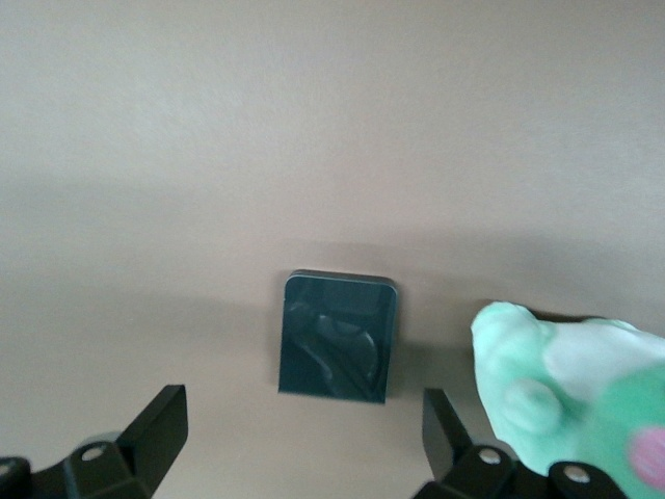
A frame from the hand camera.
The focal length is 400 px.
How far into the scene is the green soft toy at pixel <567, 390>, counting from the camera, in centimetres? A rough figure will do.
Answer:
17 cm
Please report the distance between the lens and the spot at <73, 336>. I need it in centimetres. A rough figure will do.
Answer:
29 cm
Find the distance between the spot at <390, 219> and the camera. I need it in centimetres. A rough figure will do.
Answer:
26 cm
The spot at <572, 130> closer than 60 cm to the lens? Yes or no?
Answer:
yes
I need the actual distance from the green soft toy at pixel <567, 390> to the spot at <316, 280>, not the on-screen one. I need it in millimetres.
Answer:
148 mm
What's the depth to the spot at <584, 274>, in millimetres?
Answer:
256 mm
